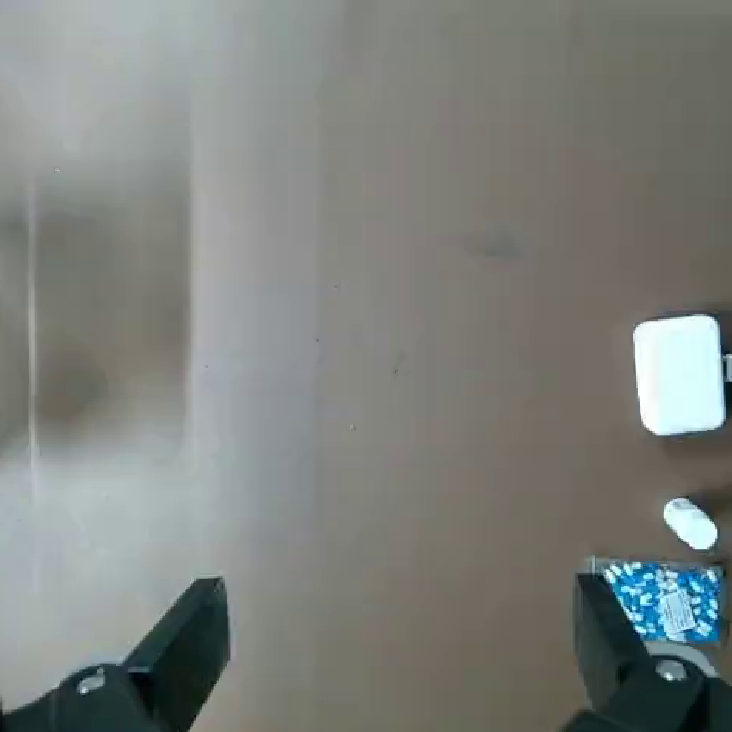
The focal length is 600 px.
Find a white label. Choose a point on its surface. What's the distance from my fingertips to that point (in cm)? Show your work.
Where the fingertips would meet: pixel (405, 581), depth ≈ 15.6 cm
White label: pixel (674, 604), depth ≈ 59.7 cm
Forward = object depth - fingertip depth = 59.7 - 15.6 = 44.1 cm
Right of the fingertips ≈ 24.6 cm
Down from the fingertips ≈ 18.0 cm
Distance = √(forward² + right² + down²) = √(44.1² + 24.6² + 18.0²) = 53.6 cm
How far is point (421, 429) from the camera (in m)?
0.60
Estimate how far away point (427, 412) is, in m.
0.60
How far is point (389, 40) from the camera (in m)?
0.56
